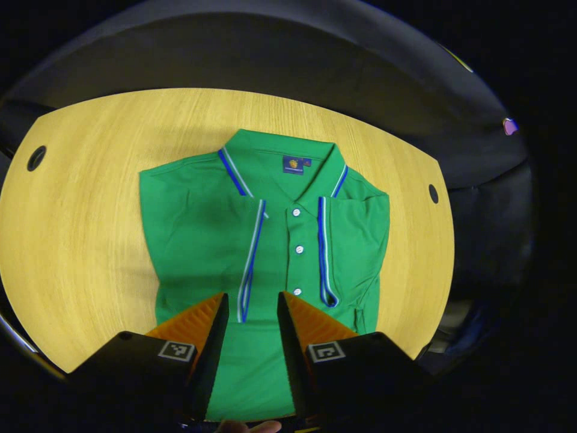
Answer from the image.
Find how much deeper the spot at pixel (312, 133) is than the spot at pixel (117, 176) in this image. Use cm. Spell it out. Eleven centimetres
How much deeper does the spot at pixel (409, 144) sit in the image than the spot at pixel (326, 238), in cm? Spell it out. Seventeen centimetres
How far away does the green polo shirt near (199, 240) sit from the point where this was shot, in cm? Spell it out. Eighteen centimetres
